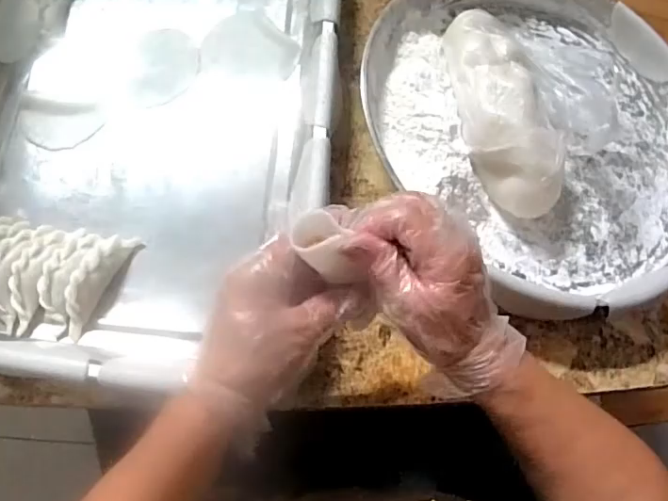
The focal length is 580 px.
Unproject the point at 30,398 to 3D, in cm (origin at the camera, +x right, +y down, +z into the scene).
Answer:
(-27.8, 13.5, 46.8)

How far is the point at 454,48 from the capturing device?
561 millimetres

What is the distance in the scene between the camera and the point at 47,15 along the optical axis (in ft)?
1.915

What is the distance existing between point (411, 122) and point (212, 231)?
21.4cm

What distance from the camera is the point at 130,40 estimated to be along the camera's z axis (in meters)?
0.595

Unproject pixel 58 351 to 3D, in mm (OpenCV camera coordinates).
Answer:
(-232, 85, 445)

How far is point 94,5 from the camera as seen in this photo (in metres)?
0.618

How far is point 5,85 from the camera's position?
562mm

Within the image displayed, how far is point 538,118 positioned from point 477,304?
9.81 inches

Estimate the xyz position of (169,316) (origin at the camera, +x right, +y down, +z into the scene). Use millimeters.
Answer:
(-155, 62, 531)

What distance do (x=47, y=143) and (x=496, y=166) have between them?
45.4cm

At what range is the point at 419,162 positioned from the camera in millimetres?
527

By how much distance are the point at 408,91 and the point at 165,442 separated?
1.290 feet

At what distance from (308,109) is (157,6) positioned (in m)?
0.243

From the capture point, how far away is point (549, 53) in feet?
1.941

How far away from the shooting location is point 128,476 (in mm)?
315

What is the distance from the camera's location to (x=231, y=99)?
570mm
